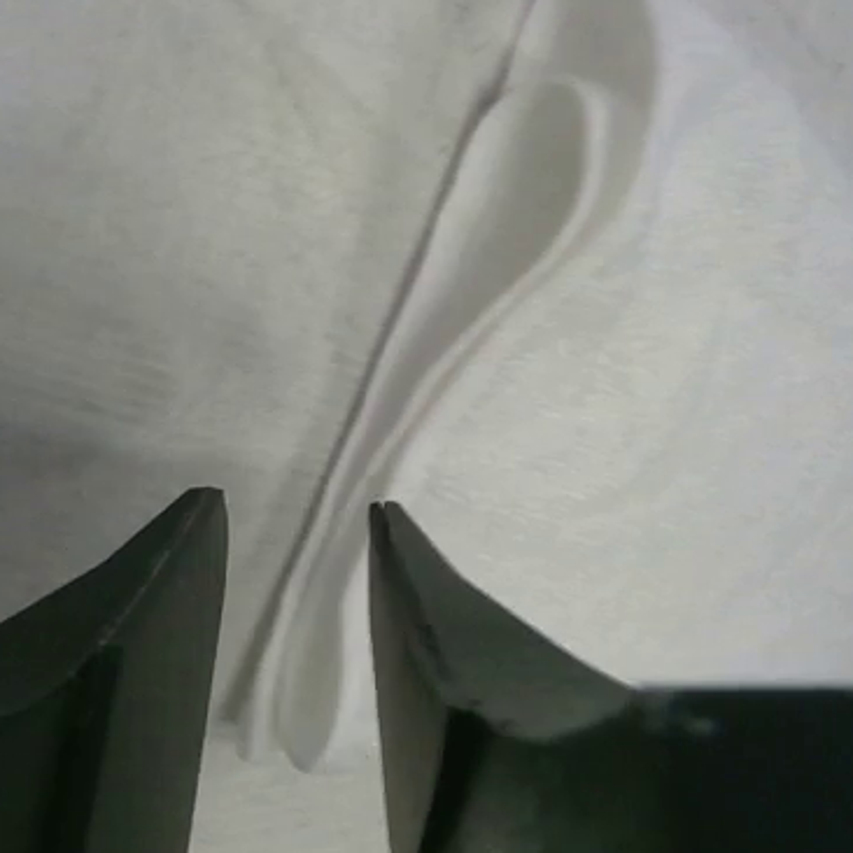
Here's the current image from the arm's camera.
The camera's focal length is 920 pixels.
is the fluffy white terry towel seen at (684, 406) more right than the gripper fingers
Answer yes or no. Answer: Yes
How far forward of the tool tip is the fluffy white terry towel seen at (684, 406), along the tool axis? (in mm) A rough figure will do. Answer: 71 millimetres
